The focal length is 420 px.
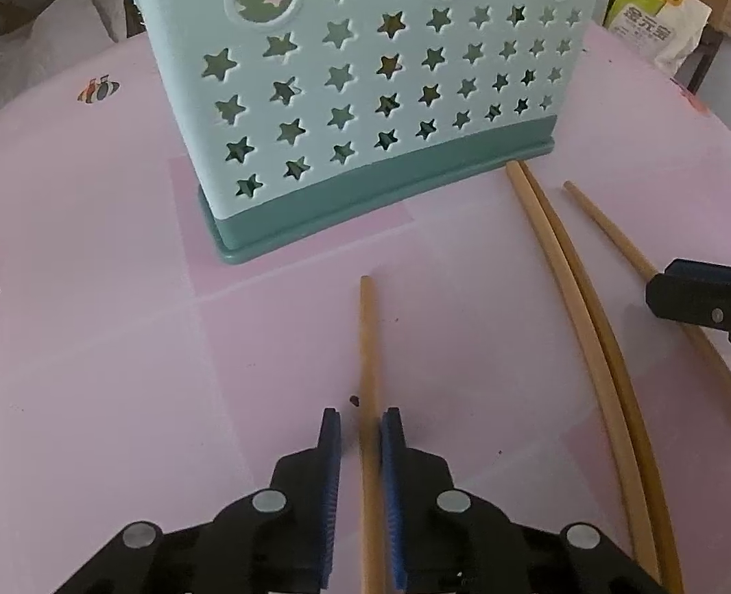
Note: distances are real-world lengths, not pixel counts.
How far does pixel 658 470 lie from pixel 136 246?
236mm

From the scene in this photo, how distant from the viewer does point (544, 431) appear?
0.424 feet

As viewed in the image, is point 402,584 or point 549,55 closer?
point 402,584

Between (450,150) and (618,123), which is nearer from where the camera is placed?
(450,150)

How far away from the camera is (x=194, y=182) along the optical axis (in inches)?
7.57

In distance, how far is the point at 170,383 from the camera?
137mm

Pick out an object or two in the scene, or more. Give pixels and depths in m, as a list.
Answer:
- sack (659, 24): 0.780 m
- single wooden chopstick (369, 363): 0.142 m
- pink worktop (86, 363): 0.139 m
- mint-green utensil holder (361, 55): 0.120 m

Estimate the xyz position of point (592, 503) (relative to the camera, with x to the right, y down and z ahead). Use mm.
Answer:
(77, 68, 114)

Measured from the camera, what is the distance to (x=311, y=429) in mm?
130

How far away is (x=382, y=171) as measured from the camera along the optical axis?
0.553 feet

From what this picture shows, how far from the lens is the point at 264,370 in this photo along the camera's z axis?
0.460 ft

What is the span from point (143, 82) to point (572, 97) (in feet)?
1.039

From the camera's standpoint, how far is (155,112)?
233 millimetres

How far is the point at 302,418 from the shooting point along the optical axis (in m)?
0.132

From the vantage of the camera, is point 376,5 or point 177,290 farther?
point 177,290

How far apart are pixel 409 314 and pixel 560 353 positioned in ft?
0.196

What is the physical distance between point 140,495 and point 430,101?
177 mm

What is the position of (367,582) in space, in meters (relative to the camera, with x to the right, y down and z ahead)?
(0.001, 0.084, 0.103)
